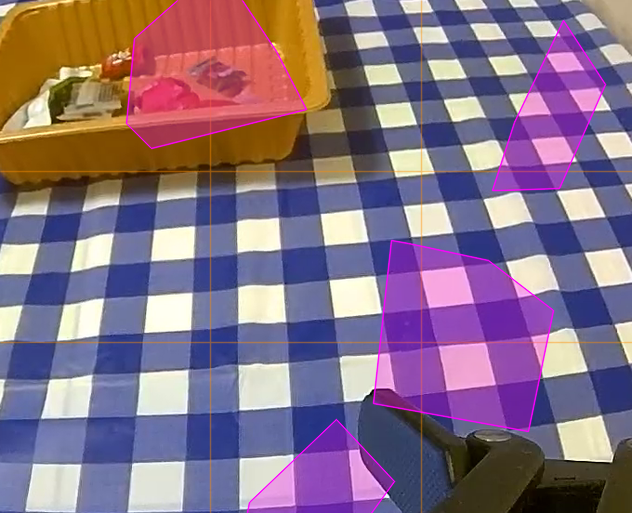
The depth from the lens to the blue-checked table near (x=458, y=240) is 43.4 centimeters.
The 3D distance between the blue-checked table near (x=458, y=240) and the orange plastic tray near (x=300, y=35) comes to 18.8 centimeters.
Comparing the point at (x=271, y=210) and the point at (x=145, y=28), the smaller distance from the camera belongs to the point at (x=271, y=210).
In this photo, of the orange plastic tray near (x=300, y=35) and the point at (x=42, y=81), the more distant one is the point at (x=42, y=81).
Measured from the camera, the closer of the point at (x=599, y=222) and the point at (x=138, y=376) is the point at (x=138, y=376).
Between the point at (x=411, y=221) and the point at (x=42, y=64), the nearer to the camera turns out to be the point at (x=411, y=221).
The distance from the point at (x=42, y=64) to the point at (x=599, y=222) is 48.1 centimeters.
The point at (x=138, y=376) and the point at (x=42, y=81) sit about 33.7 centimeters from each other.
